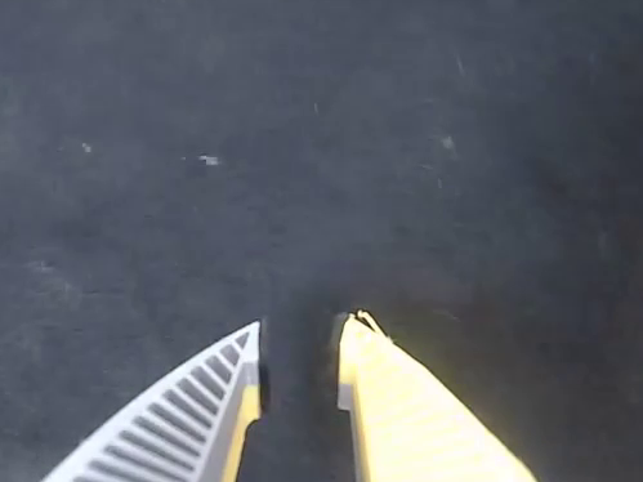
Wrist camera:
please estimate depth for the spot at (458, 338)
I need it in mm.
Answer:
Roughly 148 mm from the viewpoint.
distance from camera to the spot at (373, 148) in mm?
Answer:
134 mm.
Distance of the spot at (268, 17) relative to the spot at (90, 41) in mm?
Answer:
I get 38 mm.
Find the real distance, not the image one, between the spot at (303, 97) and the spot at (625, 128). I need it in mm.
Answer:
Somewhere around 74 mm.
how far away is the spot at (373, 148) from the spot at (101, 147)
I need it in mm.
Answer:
I'd say 61 mm.
